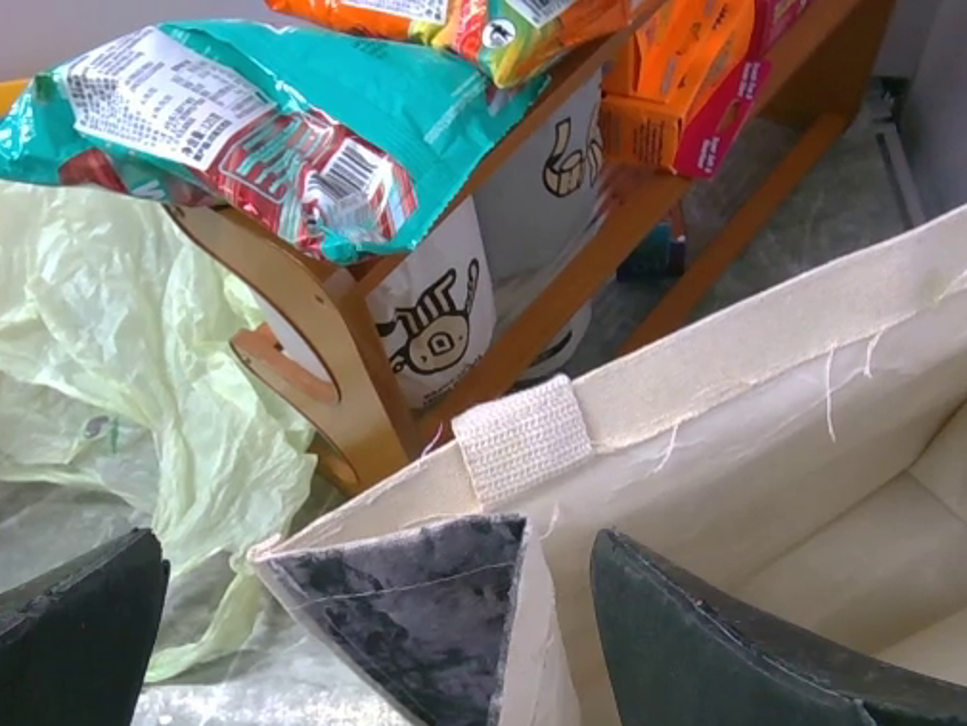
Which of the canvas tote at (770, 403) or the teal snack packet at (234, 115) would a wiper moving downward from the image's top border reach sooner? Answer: The teal snack packet.
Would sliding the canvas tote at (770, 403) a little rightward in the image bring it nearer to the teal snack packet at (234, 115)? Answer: No.
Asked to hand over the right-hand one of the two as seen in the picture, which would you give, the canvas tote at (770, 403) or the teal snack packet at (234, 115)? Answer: The canvas tote.
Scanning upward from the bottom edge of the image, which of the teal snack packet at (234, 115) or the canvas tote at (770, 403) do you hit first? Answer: The canvas tote.
